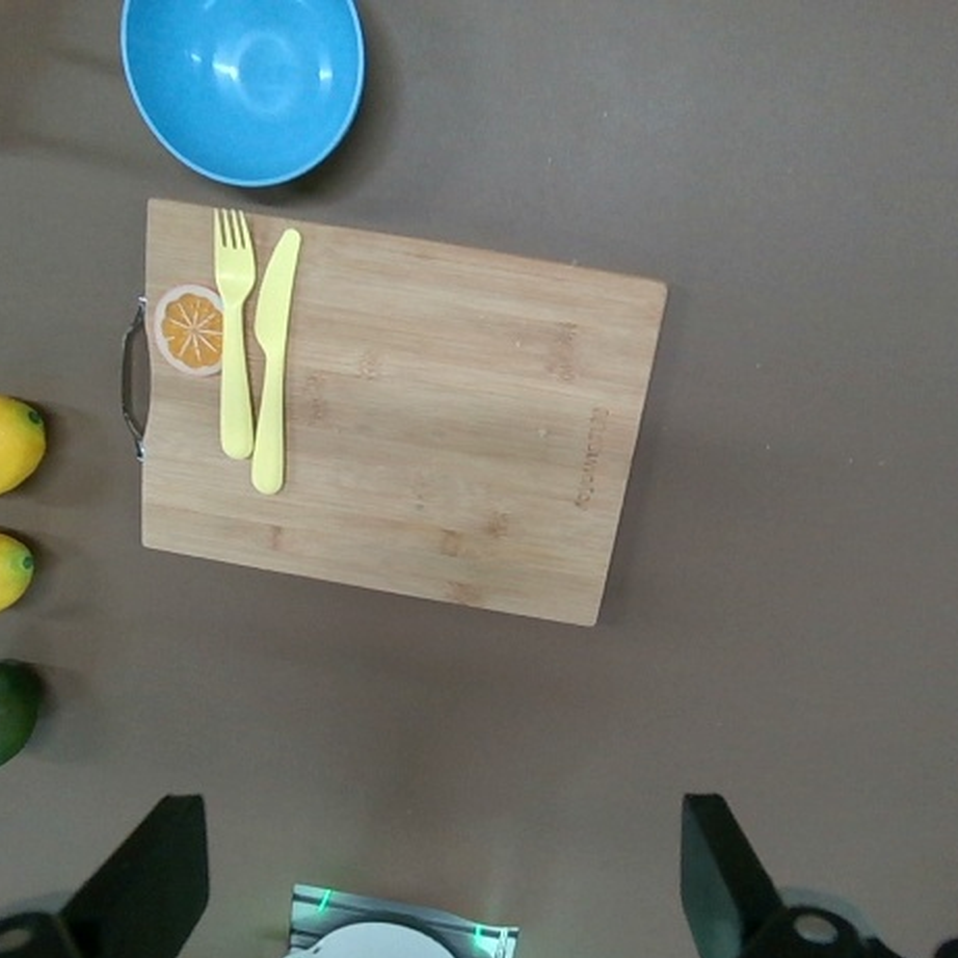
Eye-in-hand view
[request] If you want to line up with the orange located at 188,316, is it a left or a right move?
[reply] left
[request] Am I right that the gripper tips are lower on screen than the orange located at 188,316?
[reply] yes
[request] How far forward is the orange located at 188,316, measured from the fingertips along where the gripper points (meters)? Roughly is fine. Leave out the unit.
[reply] 0.37
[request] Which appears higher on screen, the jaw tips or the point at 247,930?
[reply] the jaw tips
